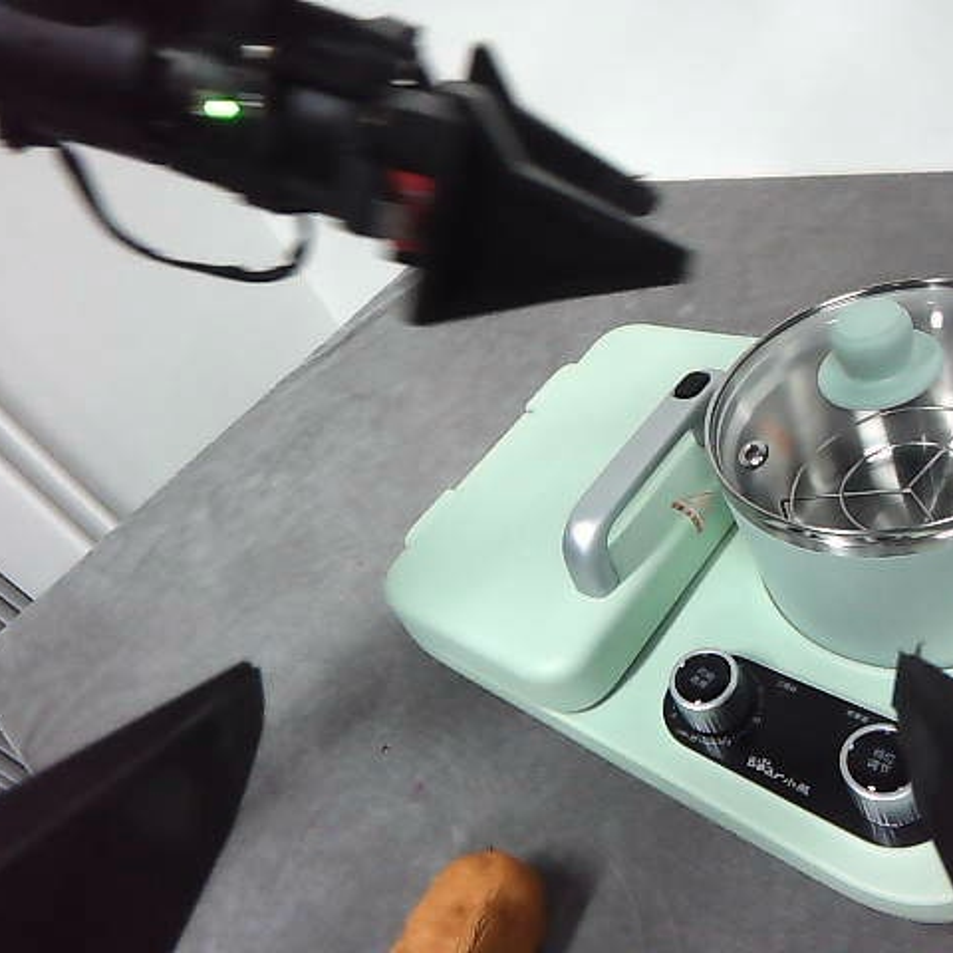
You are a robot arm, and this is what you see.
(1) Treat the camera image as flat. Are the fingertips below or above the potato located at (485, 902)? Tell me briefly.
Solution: In the camera image, the fingertips are above the potato located at (485, 902).
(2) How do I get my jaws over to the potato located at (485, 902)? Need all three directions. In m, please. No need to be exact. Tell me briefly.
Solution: It's 0.04 m left, 0.25 m down and 0.20 m forward.
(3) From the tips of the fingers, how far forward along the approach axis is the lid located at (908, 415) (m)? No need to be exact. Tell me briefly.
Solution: Estimated 0.25 m.
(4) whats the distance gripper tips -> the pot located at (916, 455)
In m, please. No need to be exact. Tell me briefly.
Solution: Looks like 0.29 m.
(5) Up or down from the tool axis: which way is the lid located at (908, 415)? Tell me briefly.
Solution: It's down.
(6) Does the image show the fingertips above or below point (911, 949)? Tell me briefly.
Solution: The fingertips appear above point (911, 949) in the image.
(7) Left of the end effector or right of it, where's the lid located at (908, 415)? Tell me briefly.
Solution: From what I can see, right.
